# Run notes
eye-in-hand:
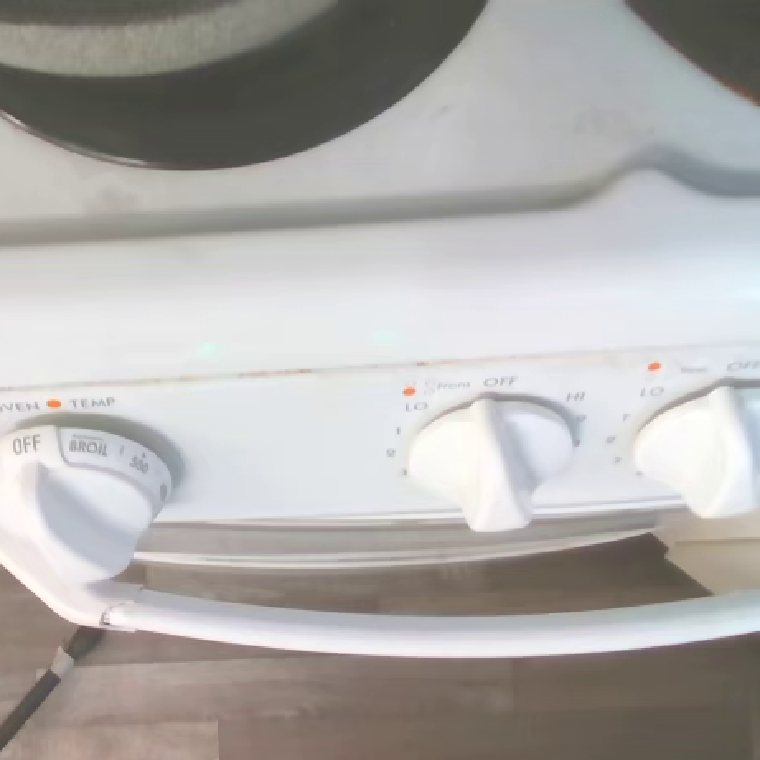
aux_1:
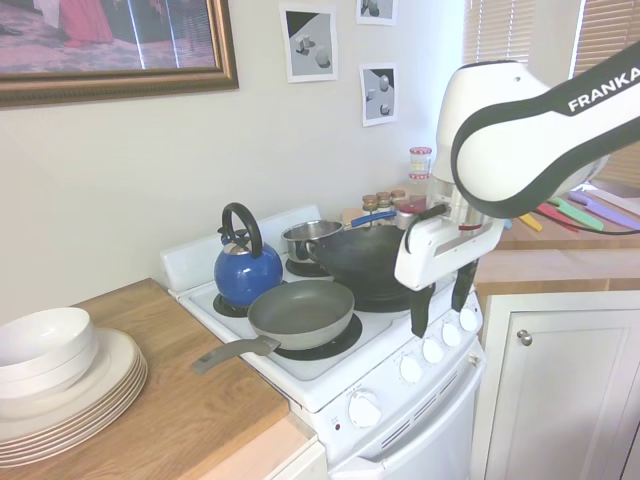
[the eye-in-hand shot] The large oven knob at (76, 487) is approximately 2.1 inches in width.
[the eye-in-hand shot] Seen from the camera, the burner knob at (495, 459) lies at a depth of 11.2 inches.
